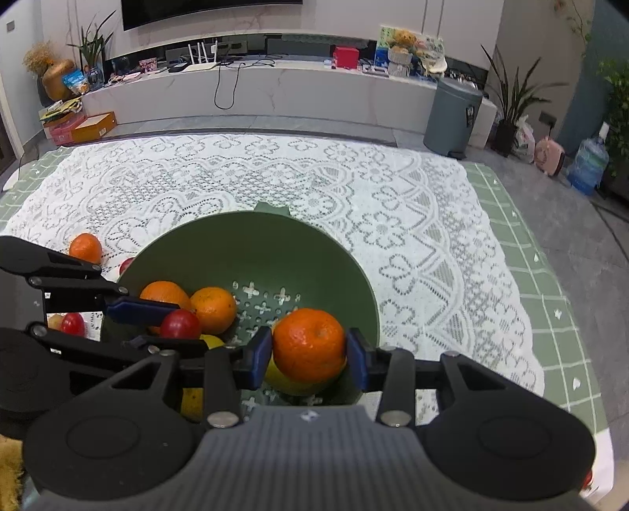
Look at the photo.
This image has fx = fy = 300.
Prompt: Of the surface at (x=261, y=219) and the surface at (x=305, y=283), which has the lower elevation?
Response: the surface at (x=305, y=283)

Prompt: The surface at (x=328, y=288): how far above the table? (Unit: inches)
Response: about 1.8 inches

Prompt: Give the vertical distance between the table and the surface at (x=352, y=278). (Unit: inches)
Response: about 2.9 inches

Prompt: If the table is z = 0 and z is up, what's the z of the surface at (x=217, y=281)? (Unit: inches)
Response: about 0.8 inches

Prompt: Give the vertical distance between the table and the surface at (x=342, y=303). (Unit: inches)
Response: about 2.0 inches

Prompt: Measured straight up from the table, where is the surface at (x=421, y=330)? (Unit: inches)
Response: about 0.0 inches

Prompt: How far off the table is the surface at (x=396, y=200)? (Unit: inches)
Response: about 0.0 inches

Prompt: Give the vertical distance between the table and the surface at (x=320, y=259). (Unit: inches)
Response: about 2.5 inches

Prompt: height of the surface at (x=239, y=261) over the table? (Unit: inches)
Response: about 1.4 inches

